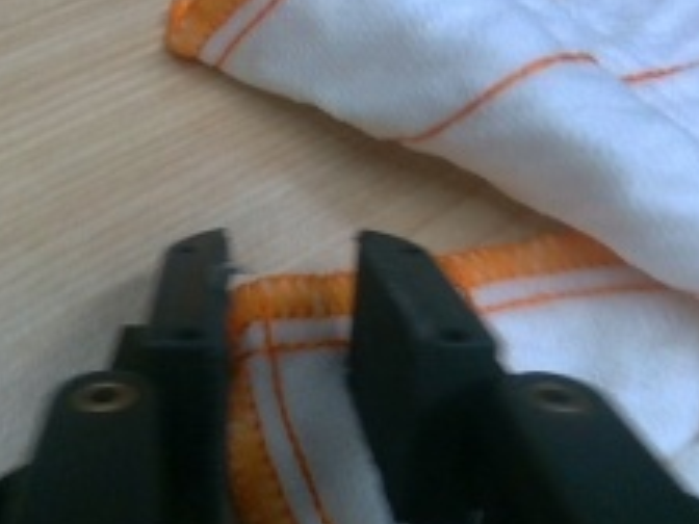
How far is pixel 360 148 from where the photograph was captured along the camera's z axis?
0.133 m

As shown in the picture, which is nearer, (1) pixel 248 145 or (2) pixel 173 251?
(2) pixel 173 251

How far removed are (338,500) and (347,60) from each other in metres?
0.065

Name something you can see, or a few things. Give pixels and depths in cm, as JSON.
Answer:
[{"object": "cloth", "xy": [659, 129], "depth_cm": 10.1}]

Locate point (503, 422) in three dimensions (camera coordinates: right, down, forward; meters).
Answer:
(0.015, 0.016, 0.072)

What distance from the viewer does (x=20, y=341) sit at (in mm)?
103

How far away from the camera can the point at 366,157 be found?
0.436 feet

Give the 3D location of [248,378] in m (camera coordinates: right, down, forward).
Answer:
(-0.014, 0.016, 0.092)

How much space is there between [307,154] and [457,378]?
0.067 metres

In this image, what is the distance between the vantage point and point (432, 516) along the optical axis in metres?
0.080

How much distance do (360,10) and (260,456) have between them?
0.215 ft

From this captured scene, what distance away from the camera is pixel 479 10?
10.3 cm

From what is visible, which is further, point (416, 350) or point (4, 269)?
point (4, 269)

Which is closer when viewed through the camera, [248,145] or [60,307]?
[60,307]

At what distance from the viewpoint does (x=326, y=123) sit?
13.5 centimetres

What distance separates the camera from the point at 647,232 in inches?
3.93

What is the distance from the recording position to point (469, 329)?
0.079 metres
